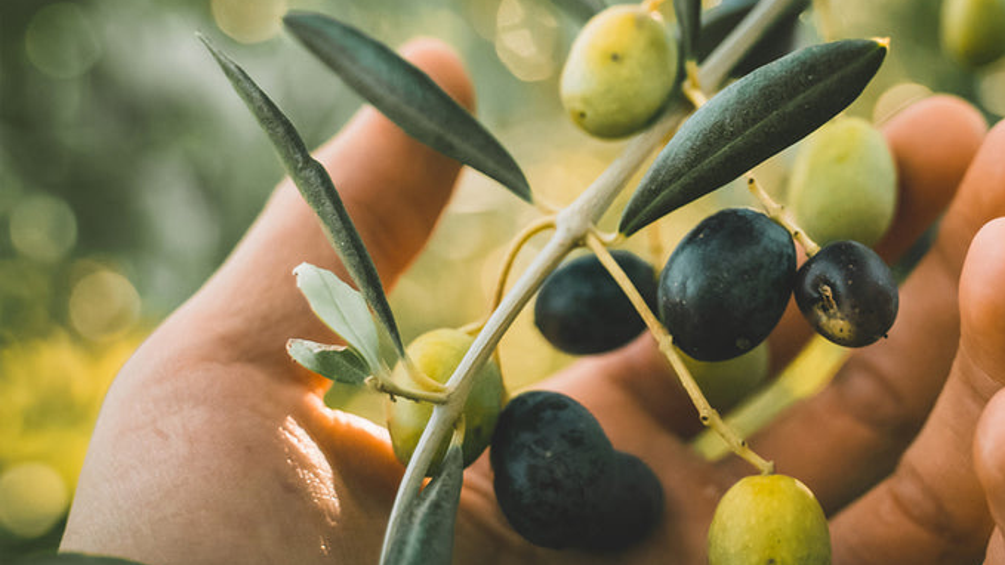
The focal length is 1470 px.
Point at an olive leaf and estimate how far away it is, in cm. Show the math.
Pixel: (314, 193)
Endpoints: (202, 36), (400, 352)
Size in pixels = sqrt((400 - 202)^2 + (352 - 36)^2) = 373 px
True size ≈ 5.1 cm
Depth = focal length * true size / size in pixels = 1470 * 5.1 / 373 = 20.1 cm
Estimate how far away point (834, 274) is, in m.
0.19
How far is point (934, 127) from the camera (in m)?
0.28
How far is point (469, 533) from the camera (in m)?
0.25
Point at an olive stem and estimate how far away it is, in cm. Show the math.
Pixel: (677, 361)
Endpoints: (588, 234), (763, 474)
Size in pixels = sqrt((763 - 588)^2 + (474 - 234)^2) = 297 px
True size ≈ 4.2 cm
Depth = focal length * true size / size in pixels = 1470 * 4.2 / 297 = 20.8 cm
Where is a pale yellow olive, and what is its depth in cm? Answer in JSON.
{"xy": [768, 550], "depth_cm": 20.3}
